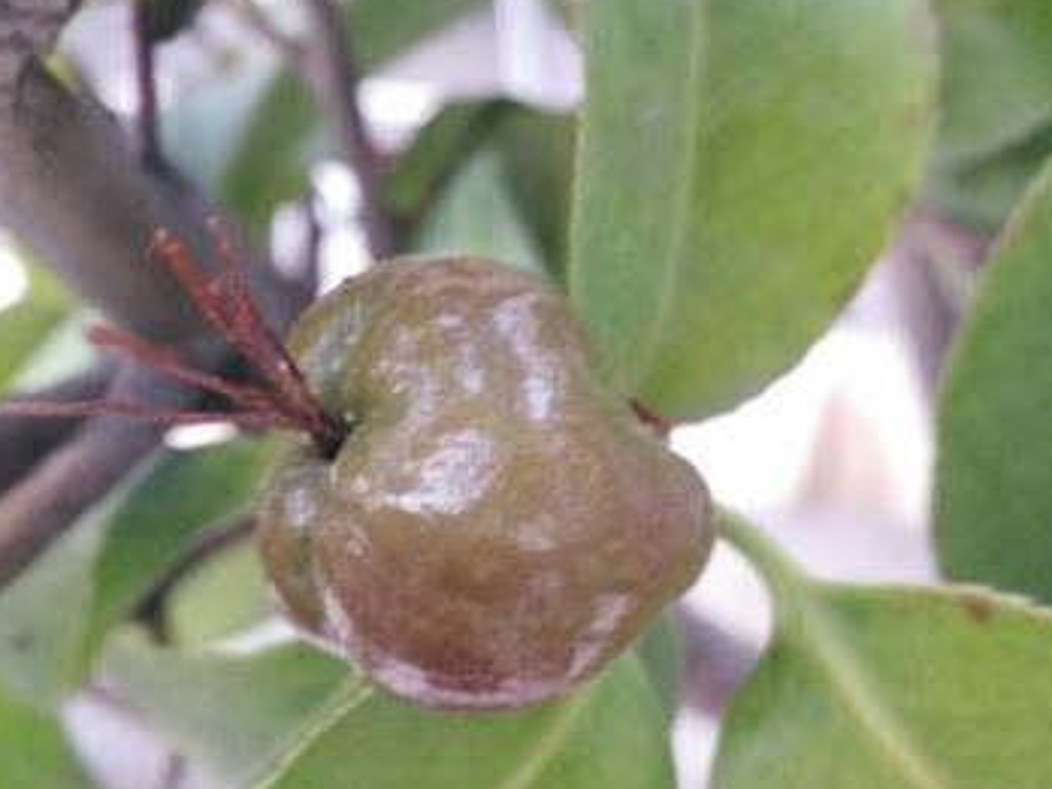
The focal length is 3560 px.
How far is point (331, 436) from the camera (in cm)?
22.4
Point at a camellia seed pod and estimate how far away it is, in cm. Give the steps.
Location: (473, 491)
Edge pixels: (355, 279), (578, 681)
Size in the image = √((578 - 355)² + (681 - 279)²) = 460 px
Actual size ≈ 2.8 cm
Distance = focal length × actual size / size in the image = 3560 × 2.8 / 460 = 21.7 cm
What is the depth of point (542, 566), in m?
0.216
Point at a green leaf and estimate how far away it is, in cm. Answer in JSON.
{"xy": [720, 64], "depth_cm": 25.7}
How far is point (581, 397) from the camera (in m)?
0.219
